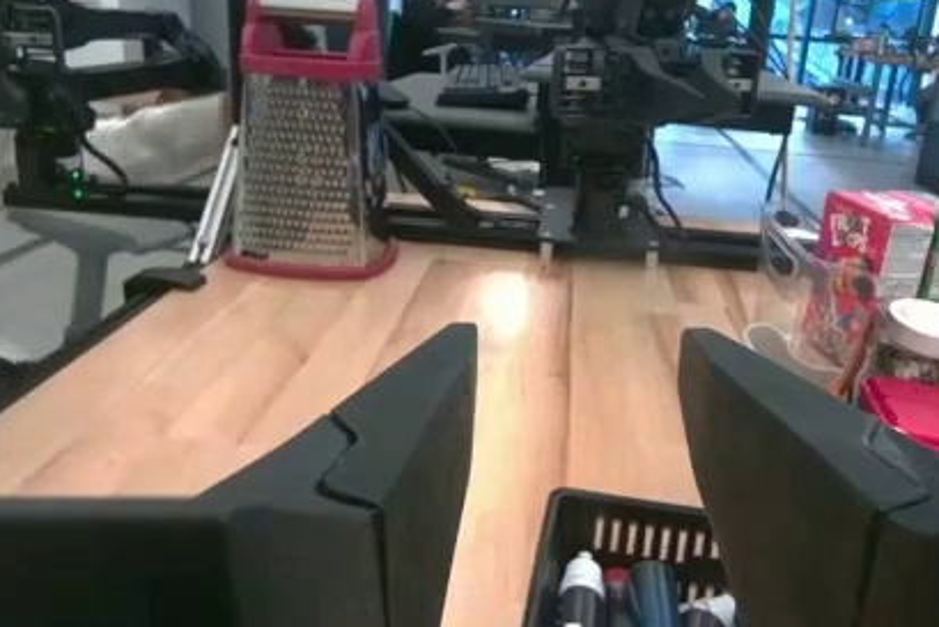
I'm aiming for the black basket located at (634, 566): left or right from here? right
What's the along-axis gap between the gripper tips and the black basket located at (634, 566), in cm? 13.3
